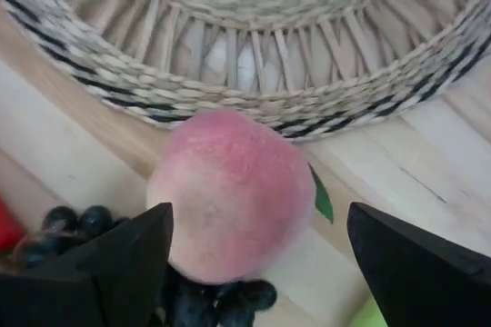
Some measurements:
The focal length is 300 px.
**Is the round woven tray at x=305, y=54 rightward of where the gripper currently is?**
Yes

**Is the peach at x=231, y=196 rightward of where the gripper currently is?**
No

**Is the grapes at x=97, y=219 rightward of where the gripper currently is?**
No

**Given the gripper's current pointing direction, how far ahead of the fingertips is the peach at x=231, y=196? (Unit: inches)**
0.6 inches

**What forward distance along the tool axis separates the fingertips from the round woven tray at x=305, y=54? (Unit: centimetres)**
8.1 centimetres

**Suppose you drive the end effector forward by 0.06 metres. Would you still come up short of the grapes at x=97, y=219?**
No

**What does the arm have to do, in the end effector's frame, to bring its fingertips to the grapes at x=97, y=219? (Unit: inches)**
Left: 3.3 inches, down: 1.1 inches, forward: 1.7 inches

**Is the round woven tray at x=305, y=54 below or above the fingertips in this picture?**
Above

